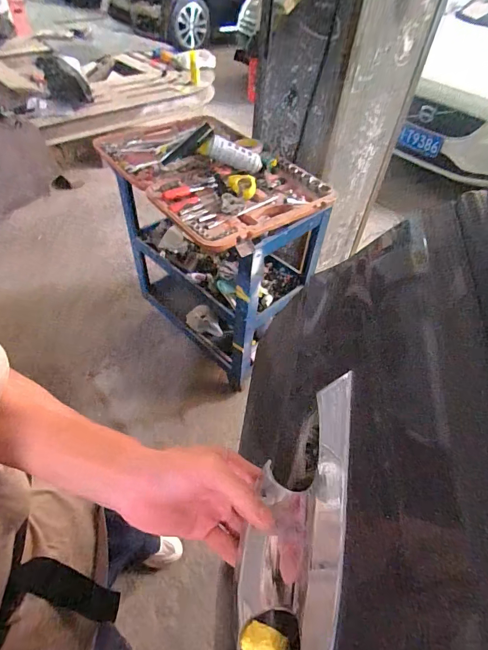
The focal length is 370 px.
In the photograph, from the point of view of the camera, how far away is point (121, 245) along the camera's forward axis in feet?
7.328

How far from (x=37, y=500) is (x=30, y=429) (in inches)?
6.14

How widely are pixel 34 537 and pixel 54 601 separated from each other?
0.215 ft

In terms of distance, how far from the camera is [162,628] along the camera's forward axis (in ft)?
3.563

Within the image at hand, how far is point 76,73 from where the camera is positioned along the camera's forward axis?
218.9 cm

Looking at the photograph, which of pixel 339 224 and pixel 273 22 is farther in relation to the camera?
pixel 339 224

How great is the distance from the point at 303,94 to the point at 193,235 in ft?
2.016

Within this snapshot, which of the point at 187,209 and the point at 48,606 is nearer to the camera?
the point at 48,606

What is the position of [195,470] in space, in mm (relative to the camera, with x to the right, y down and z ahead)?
(-38, 115, 288)

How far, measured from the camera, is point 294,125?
1240mm

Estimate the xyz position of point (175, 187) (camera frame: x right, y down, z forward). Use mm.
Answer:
(-203, -405, 1083)

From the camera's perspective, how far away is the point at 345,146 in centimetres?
125.5

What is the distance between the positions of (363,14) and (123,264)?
64.16 inches

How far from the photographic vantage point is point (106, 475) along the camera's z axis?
0.291 meters

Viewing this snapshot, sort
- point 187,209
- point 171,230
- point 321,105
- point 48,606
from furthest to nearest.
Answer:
point 171,230, point 321,105, point 187,209, point 48,606

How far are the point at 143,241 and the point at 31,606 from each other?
4.241 ft

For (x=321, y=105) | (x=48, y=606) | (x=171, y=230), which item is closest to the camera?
(x=48, y=606)

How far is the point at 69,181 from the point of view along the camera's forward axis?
250.4cm

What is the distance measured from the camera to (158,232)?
1.513 metres

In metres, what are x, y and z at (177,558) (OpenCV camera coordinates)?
(-0.213, 0.751, 1.164)

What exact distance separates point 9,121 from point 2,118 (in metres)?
0.050

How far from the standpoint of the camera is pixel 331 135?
1.229 metres
